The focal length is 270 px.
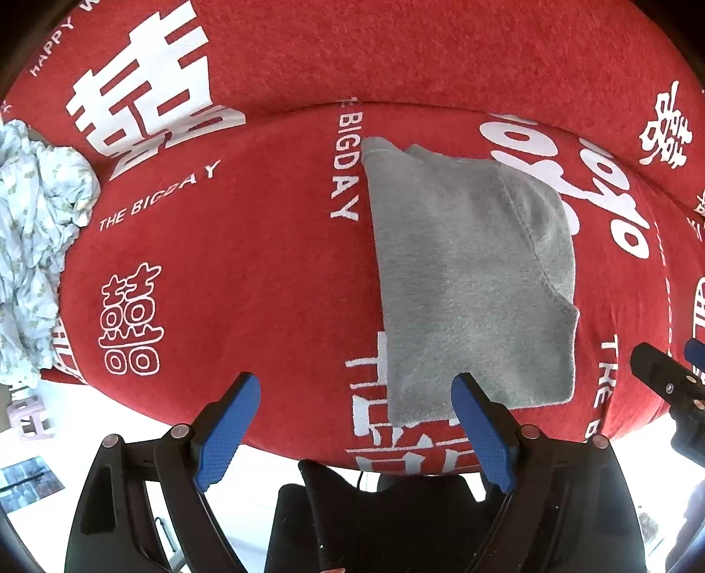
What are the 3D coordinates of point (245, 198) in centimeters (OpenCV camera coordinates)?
(-15.6, -14.6, 35.3)

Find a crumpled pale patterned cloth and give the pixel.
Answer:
(35,247)

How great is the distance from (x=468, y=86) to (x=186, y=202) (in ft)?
1.539

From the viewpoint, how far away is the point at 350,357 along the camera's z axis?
0.990 ft

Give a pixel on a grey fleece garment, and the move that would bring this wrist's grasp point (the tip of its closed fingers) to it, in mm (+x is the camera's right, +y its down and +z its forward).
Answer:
(467, 282), offset (111, -50, 113)

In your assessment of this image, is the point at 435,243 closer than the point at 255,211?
Yes

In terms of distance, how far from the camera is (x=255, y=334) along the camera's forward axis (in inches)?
12.74

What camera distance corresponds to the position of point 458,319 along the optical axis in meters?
0.242

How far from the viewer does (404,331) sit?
25.0 centimetres

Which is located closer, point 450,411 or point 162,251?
point 450,411

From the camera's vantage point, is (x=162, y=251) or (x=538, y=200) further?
(x=162, y=251)

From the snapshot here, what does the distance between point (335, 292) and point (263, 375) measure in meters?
0.137

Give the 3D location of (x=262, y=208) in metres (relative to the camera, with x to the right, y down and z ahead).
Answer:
(-0.125, -0.126, 0.347)

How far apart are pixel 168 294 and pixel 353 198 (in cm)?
30.7

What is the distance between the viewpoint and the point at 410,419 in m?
0.243

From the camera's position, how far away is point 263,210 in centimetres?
34.7

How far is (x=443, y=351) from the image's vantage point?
9.50 inches

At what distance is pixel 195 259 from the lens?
34.8 centimetres

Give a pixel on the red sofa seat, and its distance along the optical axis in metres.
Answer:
[243, 273], 0.337 metres

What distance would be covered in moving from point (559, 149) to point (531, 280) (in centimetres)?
29.2
